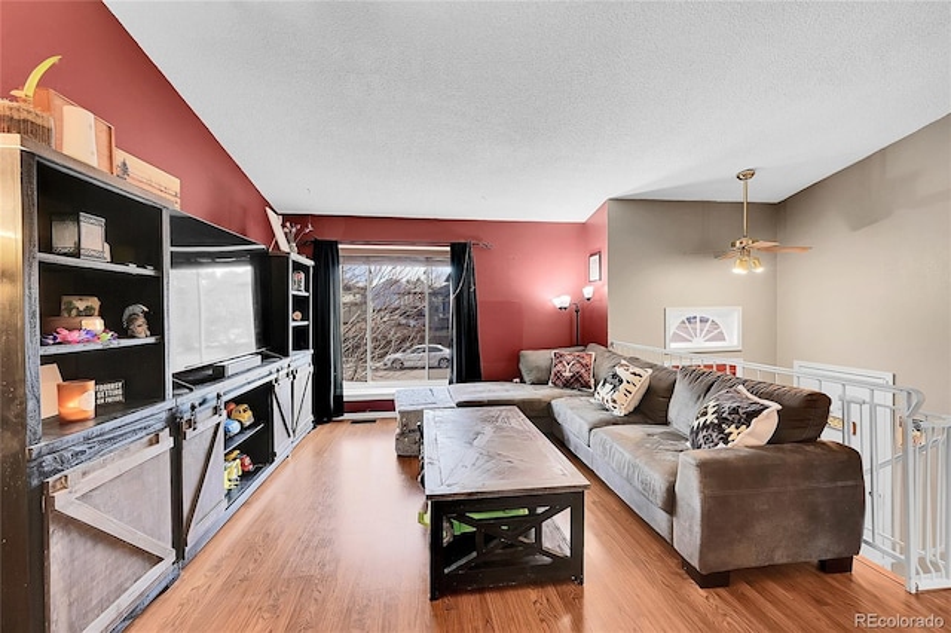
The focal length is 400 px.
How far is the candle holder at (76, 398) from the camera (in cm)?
164.1
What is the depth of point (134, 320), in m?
1.96
